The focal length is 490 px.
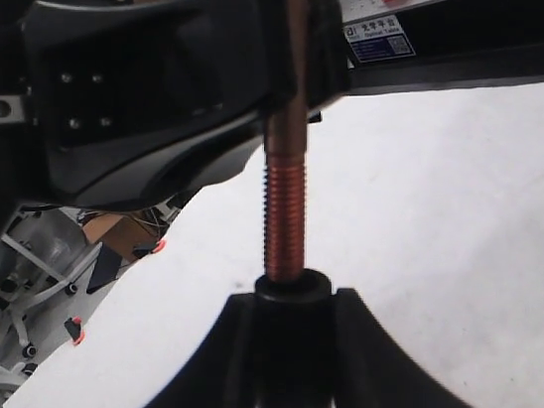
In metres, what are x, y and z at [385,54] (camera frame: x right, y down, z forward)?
(0.174, -0.230, 0.731)

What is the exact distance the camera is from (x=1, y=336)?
2.962 m

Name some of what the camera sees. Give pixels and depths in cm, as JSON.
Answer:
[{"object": "sleeve", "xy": [292, 372], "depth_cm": 10.5}]

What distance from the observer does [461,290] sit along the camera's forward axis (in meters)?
0.362

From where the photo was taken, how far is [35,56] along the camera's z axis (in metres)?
0.129

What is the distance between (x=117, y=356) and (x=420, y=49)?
1.845 ft

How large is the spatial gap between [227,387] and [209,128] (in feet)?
0.181

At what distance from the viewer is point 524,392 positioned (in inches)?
11.40

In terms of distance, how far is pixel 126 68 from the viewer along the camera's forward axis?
0.120 m

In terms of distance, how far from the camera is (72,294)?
2799 mm

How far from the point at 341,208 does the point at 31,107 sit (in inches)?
15.80

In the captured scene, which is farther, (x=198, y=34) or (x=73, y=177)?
(x=73, y=177)

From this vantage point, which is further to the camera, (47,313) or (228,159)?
(47,313)

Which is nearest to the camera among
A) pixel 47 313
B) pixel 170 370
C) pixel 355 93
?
pixel 170 370

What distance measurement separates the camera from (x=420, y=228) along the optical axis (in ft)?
1.408

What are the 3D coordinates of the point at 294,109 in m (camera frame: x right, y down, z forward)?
(0.005, -0.019, 0.099)

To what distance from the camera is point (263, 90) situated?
9.6 cm

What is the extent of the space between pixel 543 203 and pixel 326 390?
1.083 ft
